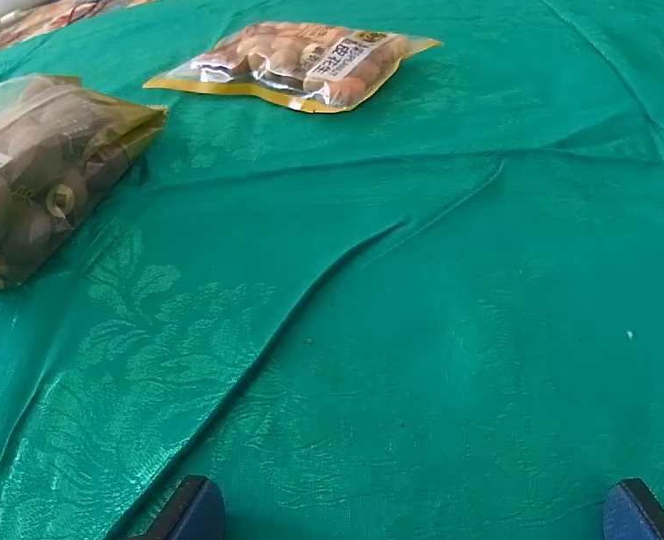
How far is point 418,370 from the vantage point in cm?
13.6

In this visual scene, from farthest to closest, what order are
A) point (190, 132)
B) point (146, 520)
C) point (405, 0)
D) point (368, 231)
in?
point (405, 0)
point (190, 132)
point (368, 231)
point (146, 520)

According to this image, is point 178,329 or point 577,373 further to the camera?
point 178,329

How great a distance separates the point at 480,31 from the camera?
317 millimetres

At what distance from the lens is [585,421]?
0.118 m

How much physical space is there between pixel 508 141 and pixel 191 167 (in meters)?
0.132

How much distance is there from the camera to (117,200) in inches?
8.45

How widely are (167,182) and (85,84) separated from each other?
18.6 cm

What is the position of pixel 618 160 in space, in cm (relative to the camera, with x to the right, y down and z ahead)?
(11.5, -4.9, 19.7)

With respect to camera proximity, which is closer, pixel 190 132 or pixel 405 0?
pixel 190 132

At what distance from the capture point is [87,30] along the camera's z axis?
46.7 centimetres

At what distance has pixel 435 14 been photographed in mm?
348

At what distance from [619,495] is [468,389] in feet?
0.155

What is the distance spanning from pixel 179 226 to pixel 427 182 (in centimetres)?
9.2

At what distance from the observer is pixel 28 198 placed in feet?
0.574

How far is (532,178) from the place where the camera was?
191mm

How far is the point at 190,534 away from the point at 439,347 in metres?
0.080

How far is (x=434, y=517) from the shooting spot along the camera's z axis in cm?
10.7

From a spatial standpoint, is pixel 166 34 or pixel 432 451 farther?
pixel 166 34

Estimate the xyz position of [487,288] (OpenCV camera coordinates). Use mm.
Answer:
(45, 5, 154)

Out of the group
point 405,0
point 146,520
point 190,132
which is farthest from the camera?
point 405,0

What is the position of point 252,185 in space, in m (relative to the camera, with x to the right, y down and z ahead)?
(-0.031, -0.033, 0.206)

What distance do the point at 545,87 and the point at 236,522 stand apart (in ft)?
0.792
